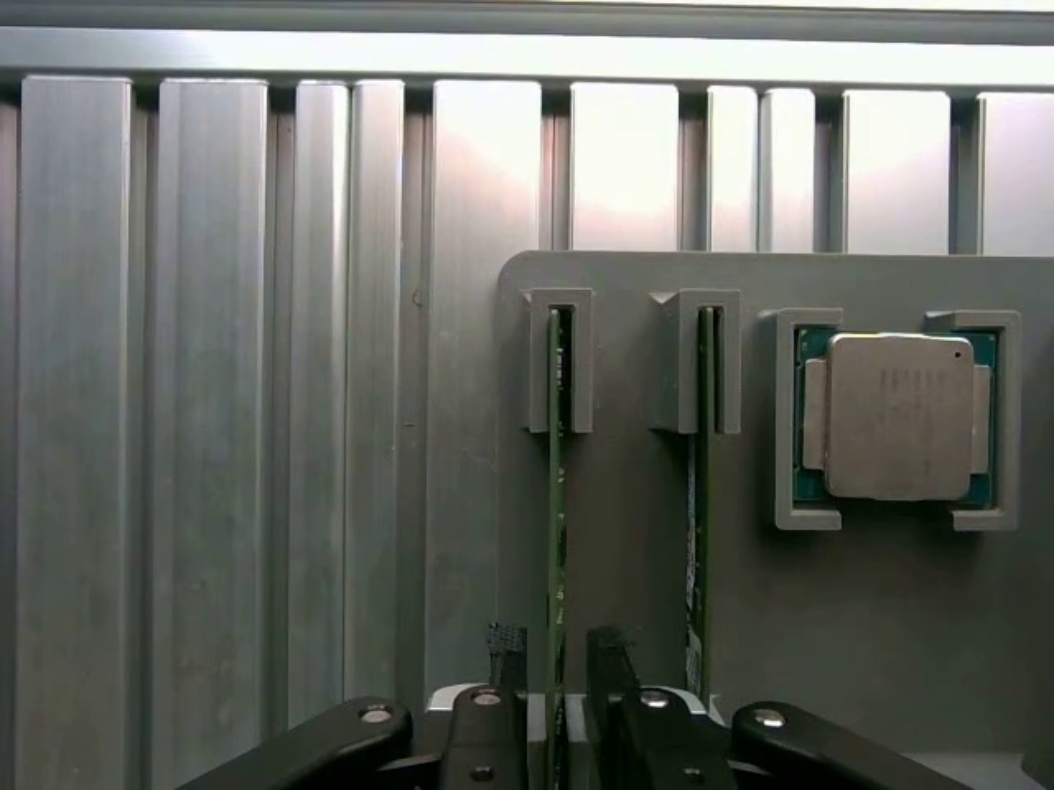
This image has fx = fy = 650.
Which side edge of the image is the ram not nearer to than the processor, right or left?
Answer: right
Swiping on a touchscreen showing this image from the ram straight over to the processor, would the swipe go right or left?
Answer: right
